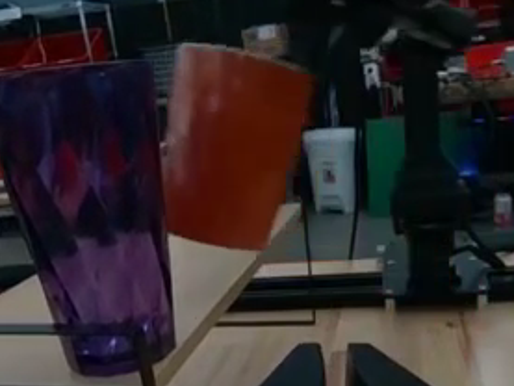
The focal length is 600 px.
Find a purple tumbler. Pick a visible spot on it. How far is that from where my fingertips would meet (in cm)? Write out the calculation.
Where the fingertips would meet: at (346, 378), depth ≈ 11.0 cm
Purple tumbler: at (69, 115), depth ≈ 27.4 cm
Ahead = object depth - fingertip depth = 27.4 - 11.0 = 16.4 cm
Right of the fingertips ≈ -11.1 cm
Down from the fingertips ≈ -9.1 cm
Total distance = √(ahead² + right² + down²) = √(16.4² + (-11.1)² + (-9.1)²) = 21.8 cm
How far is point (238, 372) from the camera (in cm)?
63.0
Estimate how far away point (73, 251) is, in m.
0.300
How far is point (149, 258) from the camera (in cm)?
31.8
